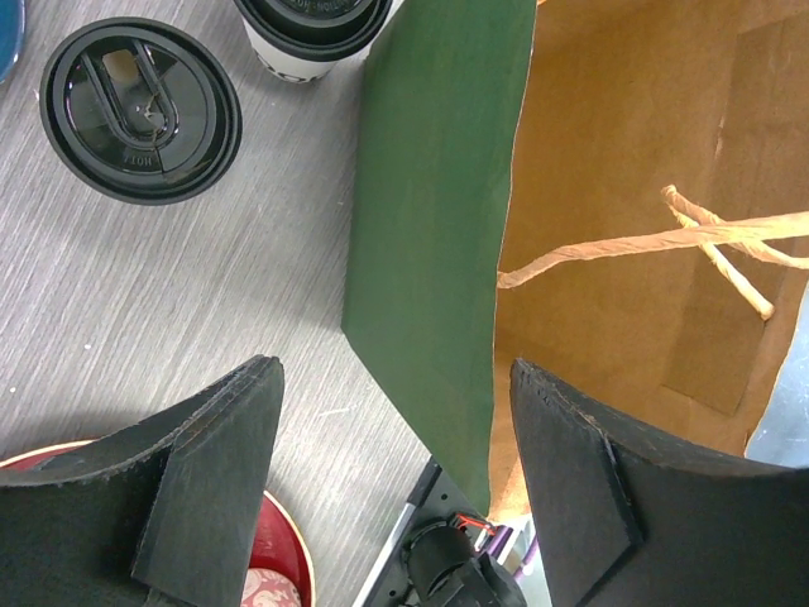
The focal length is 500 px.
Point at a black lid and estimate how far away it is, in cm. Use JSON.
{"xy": [142, 113], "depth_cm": 23.3}
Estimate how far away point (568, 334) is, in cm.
28.8
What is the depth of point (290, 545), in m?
0.417
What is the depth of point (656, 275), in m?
0.234
